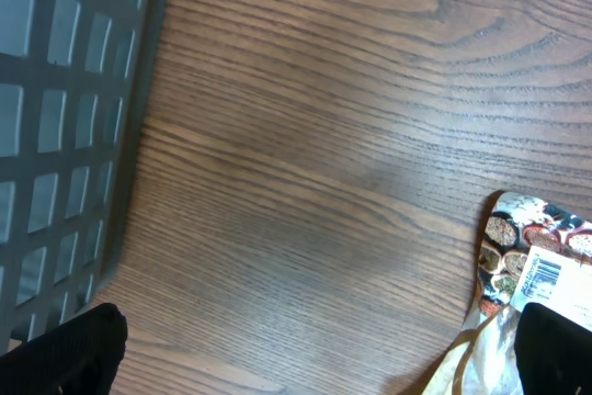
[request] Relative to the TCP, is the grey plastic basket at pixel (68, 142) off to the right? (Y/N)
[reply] N.
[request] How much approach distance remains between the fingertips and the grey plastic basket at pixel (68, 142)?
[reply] Approximately 83 mm.
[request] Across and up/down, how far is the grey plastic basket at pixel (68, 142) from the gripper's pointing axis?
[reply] Left by 110 mm / up by 25 mm.
